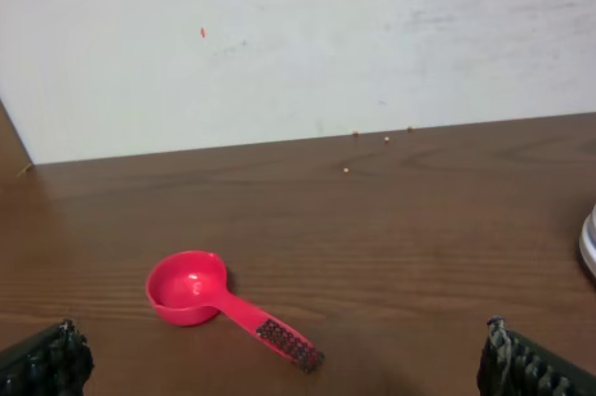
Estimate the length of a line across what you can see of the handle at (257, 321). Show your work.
Actual size ≈ 8.9 cm
Edge pixels: (220, 296), (319, 364)
Size in the image = √((319 − 220)² + (364 − 296)²) = 120 px
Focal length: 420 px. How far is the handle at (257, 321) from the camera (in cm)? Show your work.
Depth = focal length × actual size ÷ size in the image = 420 × 8.9 ÷ 120 = 31.1 cm
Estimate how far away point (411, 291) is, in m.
0.328
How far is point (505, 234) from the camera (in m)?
0.368
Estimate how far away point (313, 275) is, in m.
0.361
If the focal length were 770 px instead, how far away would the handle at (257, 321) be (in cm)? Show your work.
Depth = focal length × actual size ÷ size in the image = 770 × 8.9 ÷ 120 = 57.1 cm
